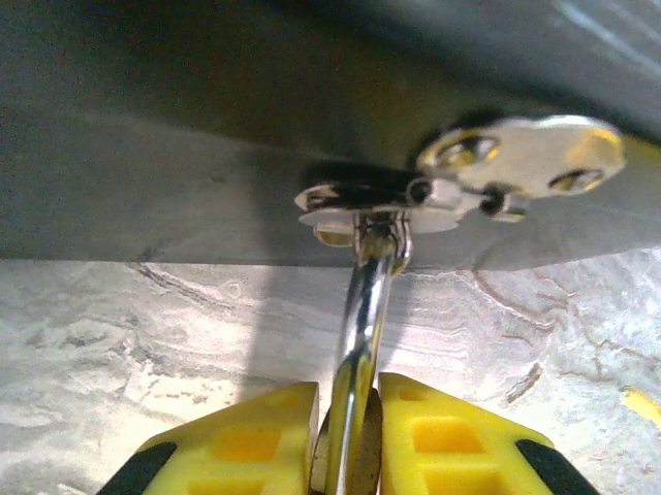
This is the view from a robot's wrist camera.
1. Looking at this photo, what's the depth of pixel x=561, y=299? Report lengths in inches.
6.7
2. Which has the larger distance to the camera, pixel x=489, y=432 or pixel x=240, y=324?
pixel x=240, y=324
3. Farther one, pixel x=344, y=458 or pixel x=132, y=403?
pixel x=132, y=403
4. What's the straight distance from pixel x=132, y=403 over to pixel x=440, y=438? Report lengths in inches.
2.4
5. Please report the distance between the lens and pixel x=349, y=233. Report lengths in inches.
2.7
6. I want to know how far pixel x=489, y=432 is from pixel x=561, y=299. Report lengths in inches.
5.1
